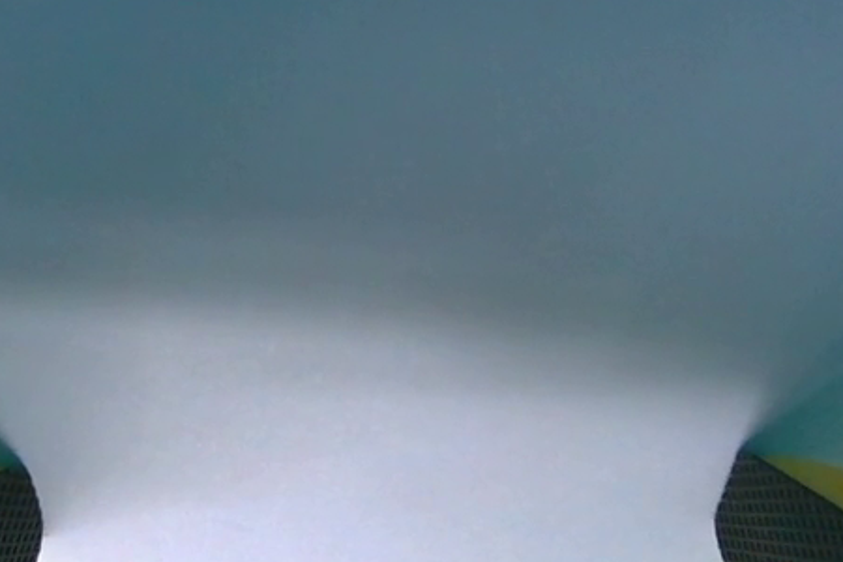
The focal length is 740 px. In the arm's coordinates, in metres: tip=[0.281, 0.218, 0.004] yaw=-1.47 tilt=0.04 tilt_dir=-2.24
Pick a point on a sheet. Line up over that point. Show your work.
Sheet: at (358, 439)
Going straight down, the gripper lands at: (371, 491)
Gap right in the picture ~ -0.002 m
Gap up in the picture ~ 0.009 m
Picture right, in the arm's axes = (cos(yaw), sin(yaw)) = (cos(-1.47), sin(-1.47)) = (0.101, -0.995)
Picture up, in the arm's axes = (-sin(yaw), cos(yaw)) = (0.995, 0.101)
Move = gap right * picture right + gap up * picture up = -0.002 * (0.101, -0.995) + 0.009 * (0.995, 0.101) = (0.009, 0.003) m
Goal = tip + move = (0.281, 0.218) + (0.009, 0.003) = (0.290, 0.221) m
Distance to move = sqrt(0.009**2 + 0.003**2) = 0.009 m
Already lined up (within 0.02 m)? 0.009 < 0.02, so yes
